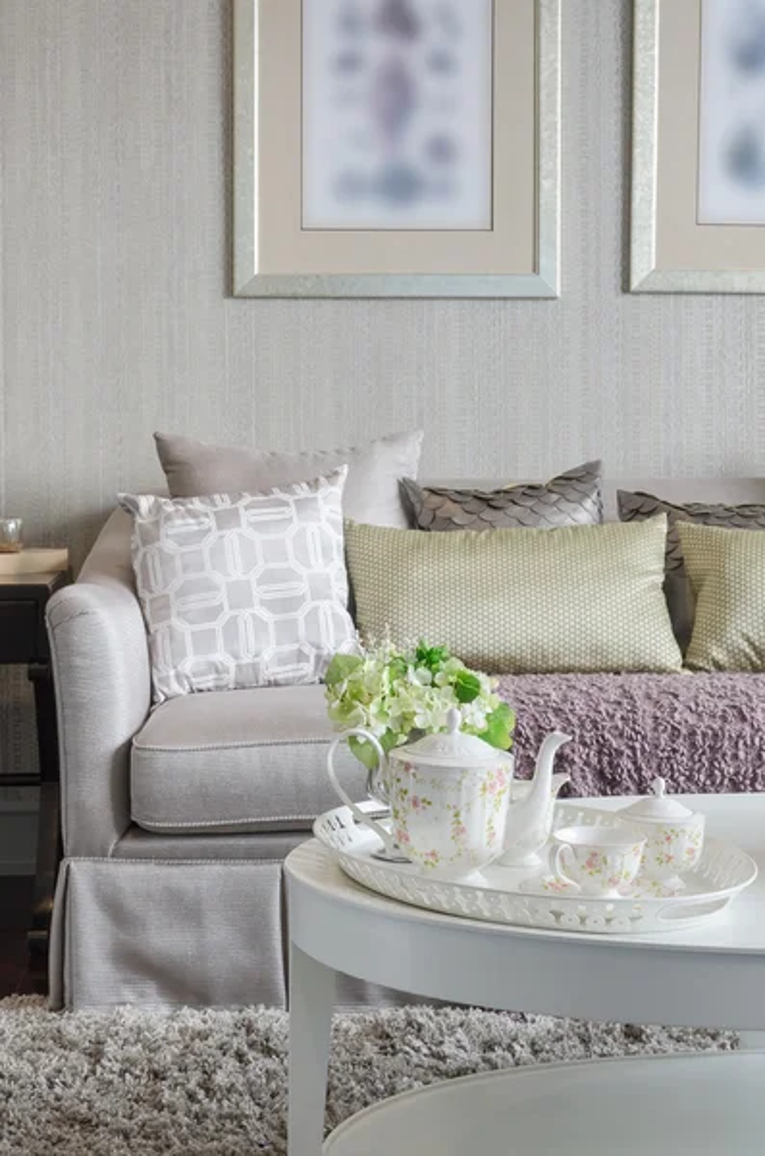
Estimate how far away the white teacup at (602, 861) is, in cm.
144.3
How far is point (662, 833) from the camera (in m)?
1.515
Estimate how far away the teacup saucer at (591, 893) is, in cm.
149.5
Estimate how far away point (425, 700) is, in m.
1.637
